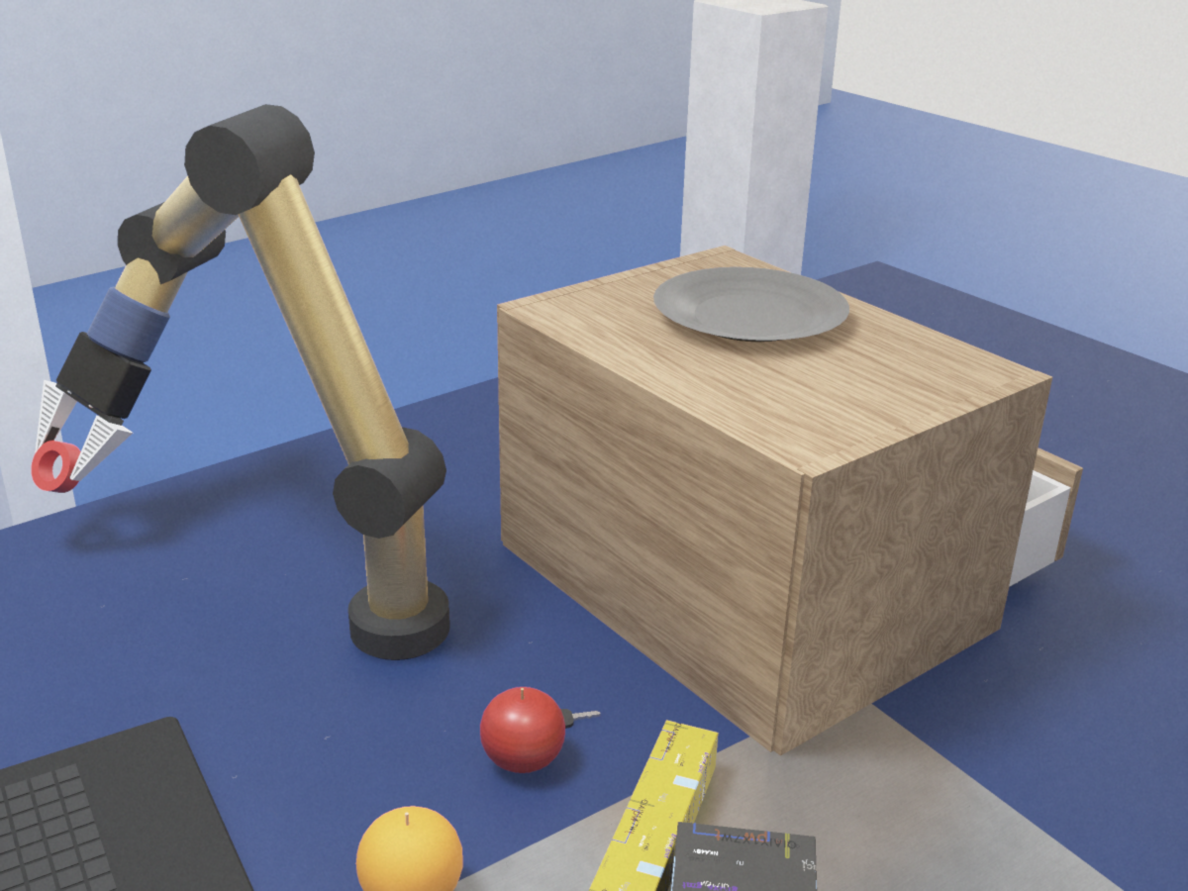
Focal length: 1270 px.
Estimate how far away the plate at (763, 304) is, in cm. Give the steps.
Actual span ≈ 18.4 cm
Edges: (655, 304), (847, 304)
Span in the image = 847 - 655 = 192 px
Distance = focal length × actual span / span in the image = 1270 × 18.4 / 192 = 121.7 cm
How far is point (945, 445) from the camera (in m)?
1.051
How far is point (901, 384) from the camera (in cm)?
109.9
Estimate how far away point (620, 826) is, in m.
0.952
